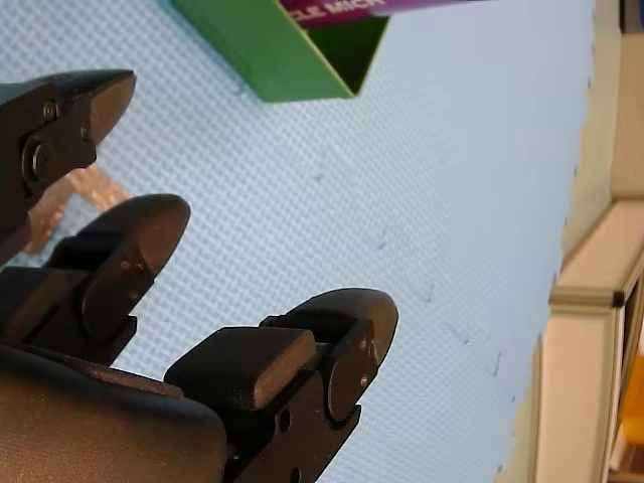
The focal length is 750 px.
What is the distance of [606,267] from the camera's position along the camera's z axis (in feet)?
3.58

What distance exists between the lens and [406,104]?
0.34 metres

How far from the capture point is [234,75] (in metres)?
0.26

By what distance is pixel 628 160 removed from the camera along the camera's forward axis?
1.30m

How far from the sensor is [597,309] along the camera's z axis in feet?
3.33

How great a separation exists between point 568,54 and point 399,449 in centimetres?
32.7

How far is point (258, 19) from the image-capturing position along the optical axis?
23.0 centimetres

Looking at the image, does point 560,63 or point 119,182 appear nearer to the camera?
point 119,182

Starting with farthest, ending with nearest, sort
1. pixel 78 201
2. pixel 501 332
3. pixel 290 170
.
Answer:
pixel 501 332
pixel 290 170
pixel 78 201

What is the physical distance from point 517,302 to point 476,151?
0.11 meters

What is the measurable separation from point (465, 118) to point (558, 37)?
170 mm

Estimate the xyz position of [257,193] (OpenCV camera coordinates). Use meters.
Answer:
(-0.011, -0.006, 0.271)

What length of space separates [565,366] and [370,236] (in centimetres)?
88.7

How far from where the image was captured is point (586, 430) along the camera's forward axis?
41.61 inches

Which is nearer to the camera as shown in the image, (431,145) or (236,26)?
(236,26)

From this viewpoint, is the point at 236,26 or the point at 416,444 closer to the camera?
the point at 236,26

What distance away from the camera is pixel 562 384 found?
1.08 metres

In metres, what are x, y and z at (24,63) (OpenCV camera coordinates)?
(-0.079, -0.044, 0.201)

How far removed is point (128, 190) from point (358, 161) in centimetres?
11.7

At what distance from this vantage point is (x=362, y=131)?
31.6 centimetres

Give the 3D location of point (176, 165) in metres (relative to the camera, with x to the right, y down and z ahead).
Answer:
(-0.037, -0.015, 0.244)

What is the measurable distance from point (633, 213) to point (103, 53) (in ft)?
4.07

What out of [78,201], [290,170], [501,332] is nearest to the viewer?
[78,201]
